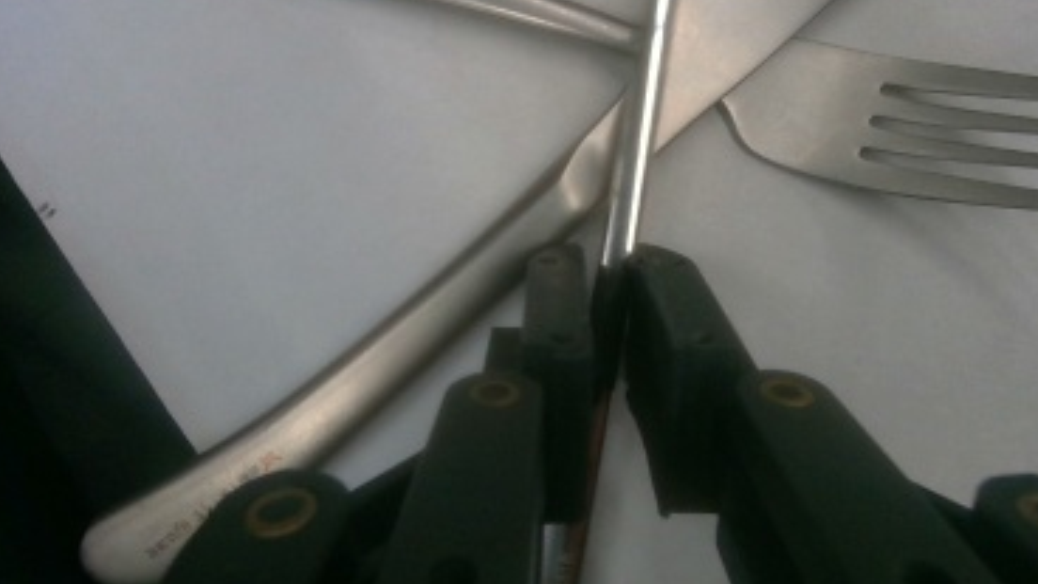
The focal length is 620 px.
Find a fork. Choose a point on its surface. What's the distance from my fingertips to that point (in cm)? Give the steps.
Where the fingertips would meet: at (600, 287), depth ≈ 11.2 cm
Fork: at (850, 117), depth ≈ 10.7 cm
Forward = object depth - fingertip depth = 10.7 - 11.2 = -0.5 cm
Right of the fingertips ≈ 4.4 cm
Down from the fingertips ≈ -3.0 cm
Total distance = sqrt(forward^2 + right^2 + down^2) = sqrt((-0.5)^2 + 4.4^2 + (-3.0)^2) = 5.3 cm
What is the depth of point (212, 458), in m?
0.108
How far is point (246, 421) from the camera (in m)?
0.112
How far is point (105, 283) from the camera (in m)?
0.112
